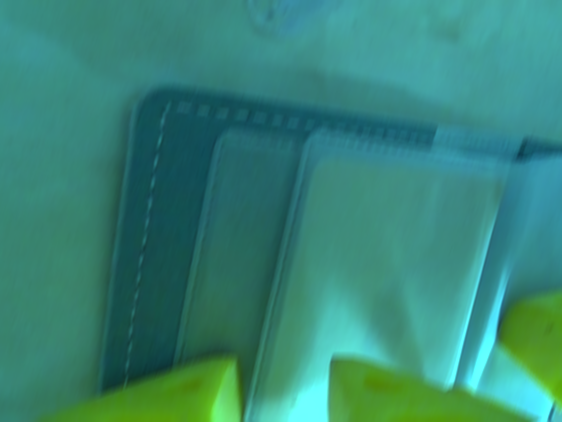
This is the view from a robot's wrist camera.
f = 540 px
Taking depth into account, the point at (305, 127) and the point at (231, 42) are 0.7 in apart.
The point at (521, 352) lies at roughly 5.8 in from the camera.
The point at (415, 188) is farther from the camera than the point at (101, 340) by 1.0 in.
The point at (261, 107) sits 3.4 in from the camera.
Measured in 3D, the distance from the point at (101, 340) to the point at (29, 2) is 1.9 in.
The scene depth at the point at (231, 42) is 3.2 in.
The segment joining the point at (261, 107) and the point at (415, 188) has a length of 1.5 in.
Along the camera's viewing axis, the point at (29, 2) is 2.5 in out.
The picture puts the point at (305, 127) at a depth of 3.6 in.
